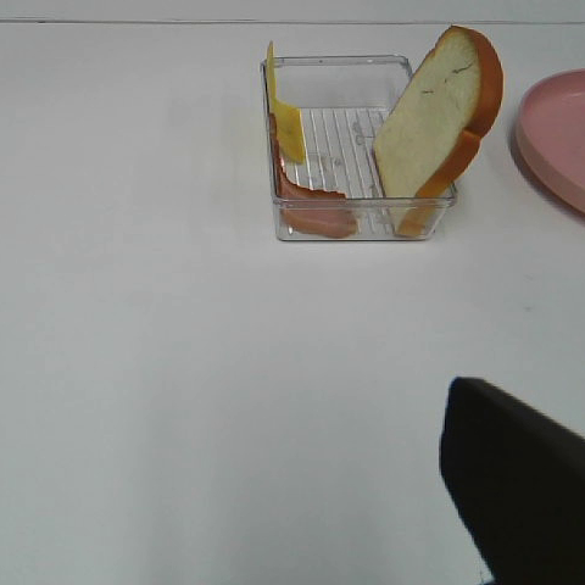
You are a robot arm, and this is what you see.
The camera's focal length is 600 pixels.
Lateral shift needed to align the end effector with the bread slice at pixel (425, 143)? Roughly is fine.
17 cm to the right.
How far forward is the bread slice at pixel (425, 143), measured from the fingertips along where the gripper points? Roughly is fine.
About 34 cm.
